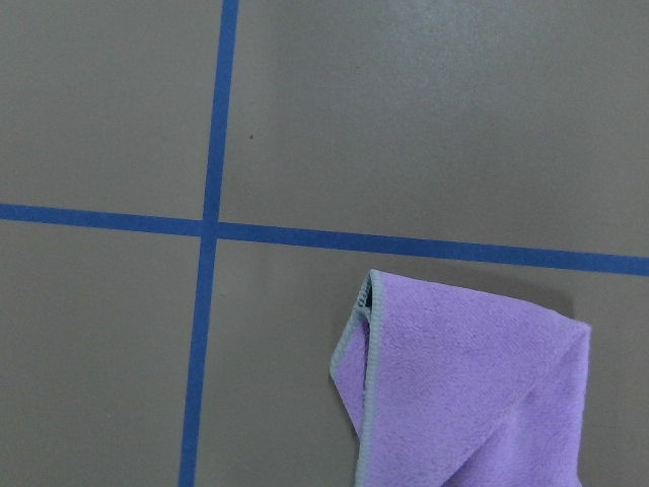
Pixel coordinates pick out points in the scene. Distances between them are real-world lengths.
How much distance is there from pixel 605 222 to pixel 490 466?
145mm

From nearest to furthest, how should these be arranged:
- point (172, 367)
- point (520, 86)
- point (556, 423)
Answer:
point (556, 423) < point (520, 86) < point (172, 367)

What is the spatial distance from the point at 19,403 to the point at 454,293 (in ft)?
0.915

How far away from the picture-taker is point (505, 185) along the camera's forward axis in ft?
0.868

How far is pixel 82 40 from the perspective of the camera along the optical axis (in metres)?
0.293

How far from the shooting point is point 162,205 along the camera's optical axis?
287 millimetres

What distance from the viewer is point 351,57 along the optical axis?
0.900 ft

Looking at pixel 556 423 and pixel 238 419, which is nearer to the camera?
pixel 556 423

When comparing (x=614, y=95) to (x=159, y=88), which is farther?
(x=159, y=88)

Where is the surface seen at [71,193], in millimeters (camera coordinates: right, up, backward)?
(-160, 31, -294)

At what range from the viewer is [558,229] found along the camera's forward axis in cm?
26.2

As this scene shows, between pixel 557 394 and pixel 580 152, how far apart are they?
0.431 ft

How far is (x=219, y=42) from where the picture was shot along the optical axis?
28.3 centimetres

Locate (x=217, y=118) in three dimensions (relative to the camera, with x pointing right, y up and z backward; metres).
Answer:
(-0.065, 0.075, -0.283)

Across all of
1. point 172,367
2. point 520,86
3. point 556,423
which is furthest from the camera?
point 172,367

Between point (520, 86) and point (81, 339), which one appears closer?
point (520, 86)

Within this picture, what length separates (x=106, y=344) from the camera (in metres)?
0.292

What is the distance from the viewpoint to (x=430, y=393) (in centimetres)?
24.1

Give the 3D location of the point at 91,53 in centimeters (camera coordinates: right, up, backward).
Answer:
(-14.6, 11.8, -29.2)

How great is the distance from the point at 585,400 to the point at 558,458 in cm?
4.3

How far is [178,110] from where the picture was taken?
0.286 m

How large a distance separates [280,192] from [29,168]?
16.3 cm

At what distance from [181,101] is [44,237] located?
0.403 ft
